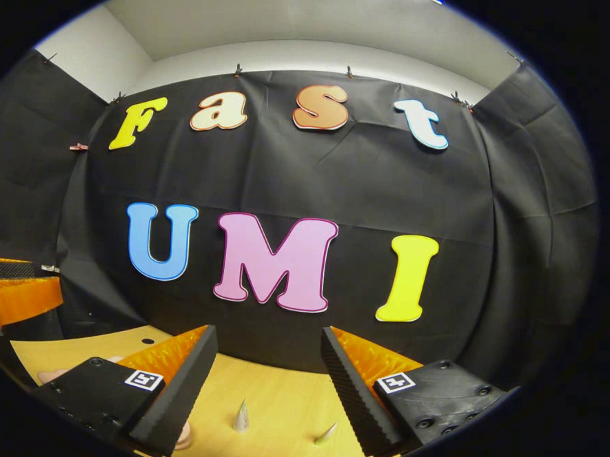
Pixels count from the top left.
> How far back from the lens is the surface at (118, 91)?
0.69 m
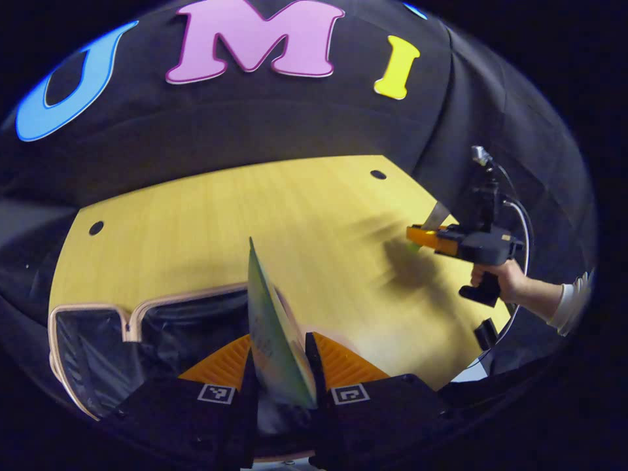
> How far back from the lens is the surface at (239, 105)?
0.35 m
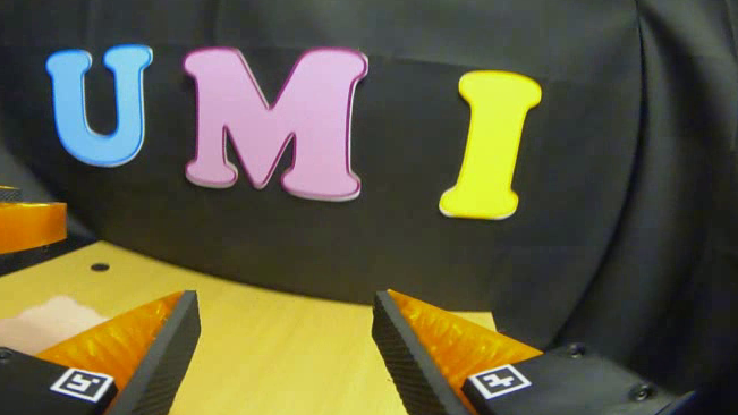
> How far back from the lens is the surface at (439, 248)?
0.74 m
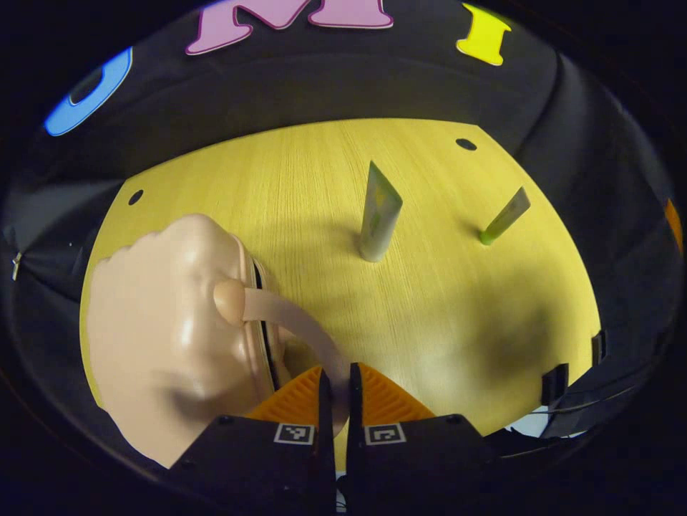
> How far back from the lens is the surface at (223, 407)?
0.10 m
